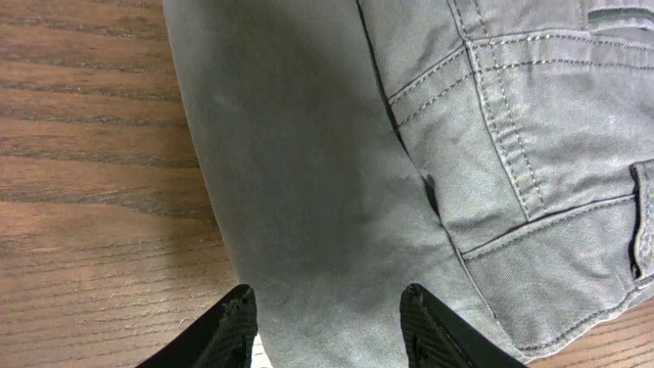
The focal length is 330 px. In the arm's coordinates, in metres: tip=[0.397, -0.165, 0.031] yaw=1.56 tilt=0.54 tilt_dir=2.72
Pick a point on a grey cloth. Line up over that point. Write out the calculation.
Grey cloth: pixel (498, 215)
Going straight down, the gripper lands at: (308, 277)
Offset right in the picture ≈ 0.067 m
Offset up in the picture ≈ 0.025 m
Picture right, in the arm's axes = (cos(yaw), sin(yaw)) = (cos(1.56), sin(1.56)) = (0.011, 1.000)
Picture up, in the arm's axes = (-sin(yaw), cos(yaw)) = (-1.000, 0.011)
Move = offset right × picture right + offset up × picture up = 0.067 × (0.011, 1.000) + 0.025 × (-1.000, 0.011) = (-0.024, 0.067) m
Goal = tip + move = (0.397, -0.165) + (-0.024, 0.067) = (0.373, -0.098) m
Distance to move = √((-0.024)² + 0.067²) = 0.071 m
Lined up to begin with (within 0.02 m)? 0.071 ≥ 0.02, so no
